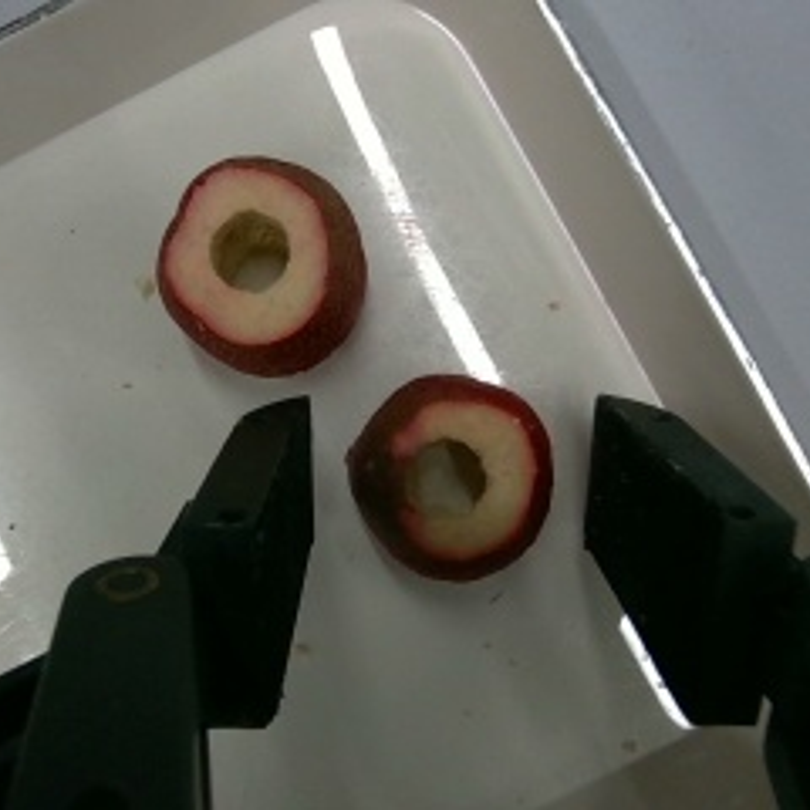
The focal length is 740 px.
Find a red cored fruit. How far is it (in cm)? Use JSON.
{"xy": [447, 457], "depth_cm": 10.1}
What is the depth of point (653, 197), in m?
0.10
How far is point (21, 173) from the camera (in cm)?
12.6
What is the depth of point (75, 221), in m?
0.12
